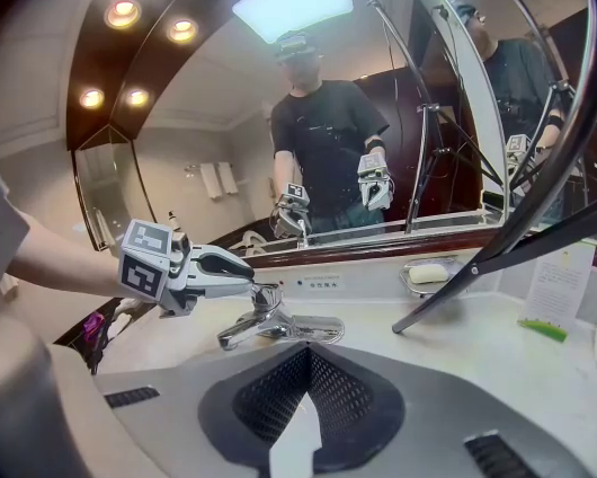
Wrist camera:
* **point 318,144 camera depth:** 32 inches.
* **point 234,339 camera range:** 9 inches.
* **point 179,186 distance from lens:** 53 inches.
* **point 424,242 z-depth:** 9 inches.
* **farther target (point 189,325, point 302,271):** Point 189,325.
* **sensor-to-point 332,219 distance:** 38 inches.
* **3D distance between point 332,219 and point 179,186:** 54 inches.
